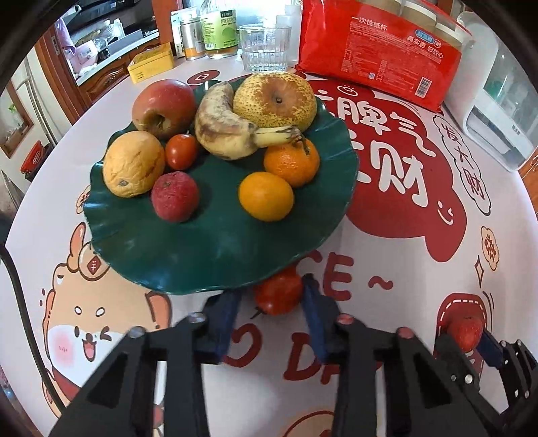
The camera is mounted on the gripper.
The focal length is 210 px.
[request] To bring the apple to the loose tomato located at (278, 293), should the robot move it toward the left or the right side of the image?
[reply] Right
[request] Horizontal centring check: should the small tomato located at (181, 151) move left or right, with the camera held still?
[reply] Right
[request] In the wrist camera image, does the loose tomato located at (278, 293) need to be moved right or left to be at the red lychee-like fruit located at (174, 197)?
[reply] Left
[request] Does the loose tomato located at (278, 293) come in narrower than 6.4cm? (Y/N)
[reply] Y
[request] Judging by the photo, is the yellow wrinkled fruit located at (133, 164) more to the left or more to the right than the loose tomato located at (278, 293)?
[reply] Left
